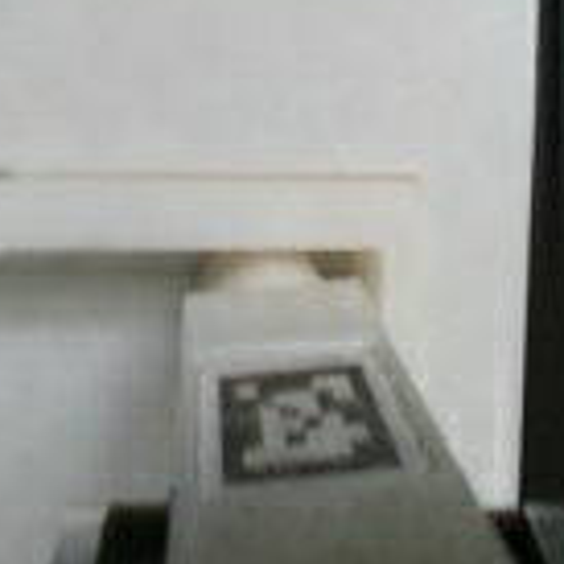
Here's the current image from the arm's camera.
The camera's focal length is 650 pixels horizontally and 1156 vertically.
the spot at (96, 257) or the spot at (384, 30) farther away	the spot at (96, 257)
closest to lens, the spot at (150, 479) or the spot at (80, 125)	the spot at (80, 125)
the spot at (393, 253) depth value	5 inches
